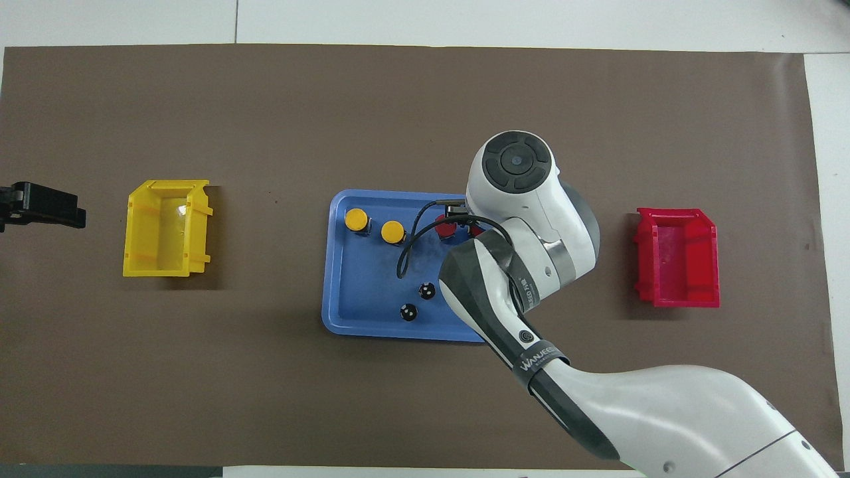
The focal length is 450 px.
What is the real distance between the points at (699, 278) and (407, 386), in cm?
55.4
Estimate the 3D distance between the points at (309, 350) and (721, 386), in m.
0.66
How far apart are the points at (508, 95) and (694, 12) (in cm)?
41.9
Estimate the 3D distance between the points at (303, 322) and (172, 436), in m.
0.30
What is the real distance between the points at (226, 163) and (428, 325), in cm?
49.5
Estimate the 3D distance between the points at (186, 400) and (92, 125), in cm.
56.0
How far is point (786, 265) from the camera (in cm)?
84.8
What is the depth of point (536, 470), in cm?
81.2
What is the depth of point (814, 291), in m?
0.84
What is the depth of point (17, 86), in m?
0.90
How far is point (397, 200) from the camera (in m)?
0.84
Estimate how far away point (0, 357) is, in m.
0.84
